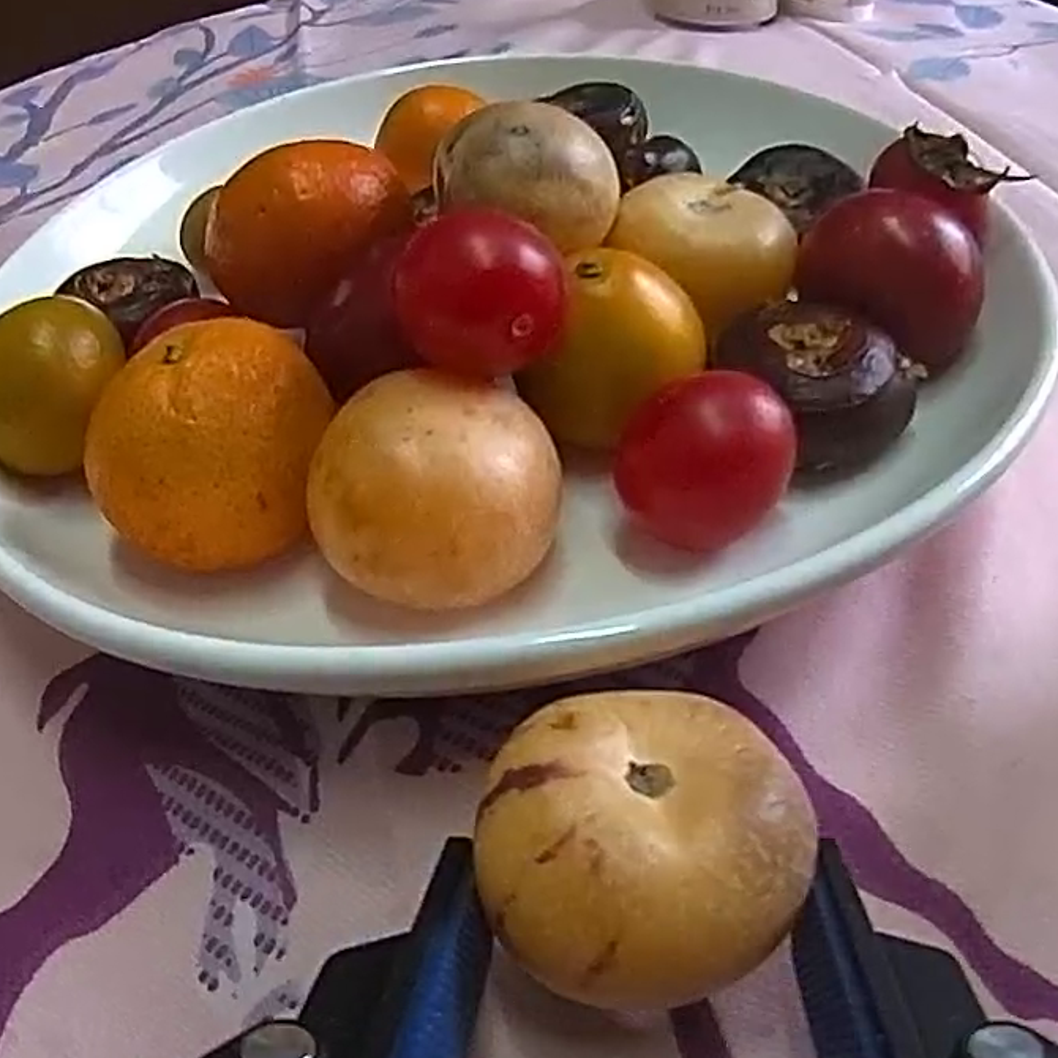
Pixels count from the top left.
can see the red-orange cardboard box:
No
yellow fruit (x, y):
(645, 861)
